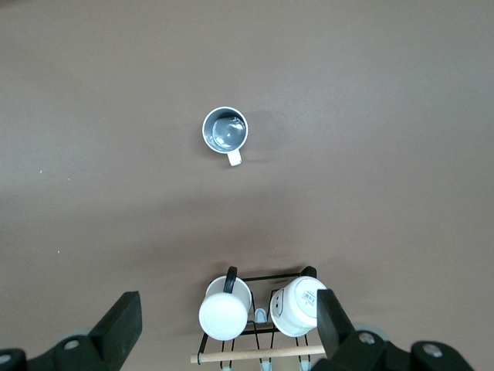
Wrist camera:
[request] The gripper must shift which way to line up with the mug rack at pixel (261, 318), left or right? Answer in a sentence.
[reply] Horizontally, the mug rack is offset from the gripper to the right.
[request] What do the fingertips have to move, sideways, up/down and forward/back, to reach the cup at pixel (294, 303) in millimetres? Answer in a sentence.
[reply] The fingertips will meet the cup at pixel (294, 303) after a gripper-frame move of 92 millimeters right, 180 millimeters down and 329 millimeters forward.
[request] What's the along-axis gap between the gripper tips and the mug rack in millimetres? Answer in a sentence.
[reply] Ignoring sideways offset, the mug rack is ahead of the fingertips along the gripper's axis by 349 millimeters.
